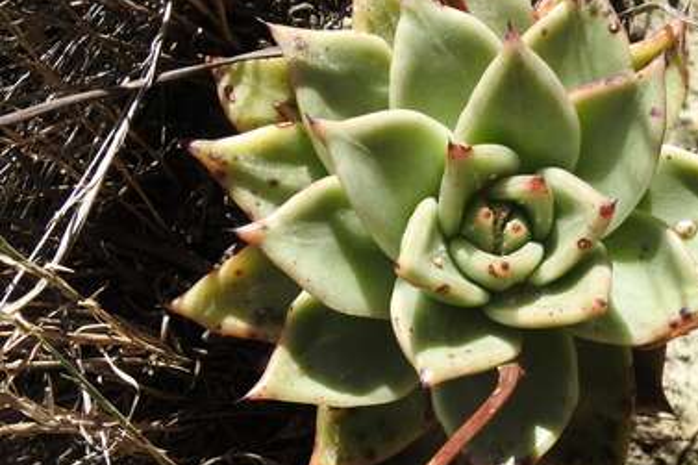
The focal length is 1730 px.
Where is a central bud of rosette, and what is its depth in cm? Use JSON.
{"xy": [508, 238], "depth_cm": 39.8}
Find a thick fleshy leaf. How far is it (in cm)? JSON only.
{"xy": [517, 414], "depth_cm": 38.7}
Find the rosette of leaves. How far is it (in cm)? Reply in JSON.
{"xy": [467, 230], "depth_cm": 40.1}
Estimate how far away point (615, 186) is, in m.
0.401
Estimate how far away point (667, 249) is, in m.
0.394
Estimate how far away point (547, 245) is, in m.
0.400
